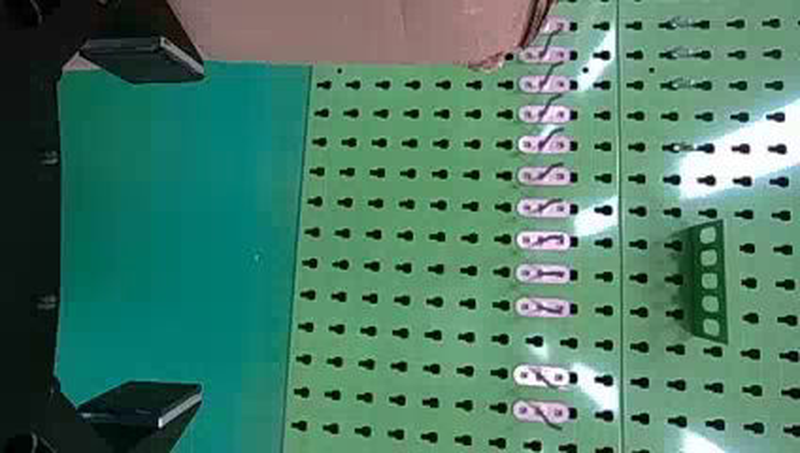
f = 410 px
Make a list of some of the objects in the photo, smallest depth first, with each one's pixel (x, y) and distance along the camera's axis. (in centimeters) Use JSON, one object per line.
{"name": "green metal holder", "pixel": [702, 259], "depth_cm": 65.8}
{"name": "green perforated board", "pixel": [485, 263], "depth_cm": 71.4}

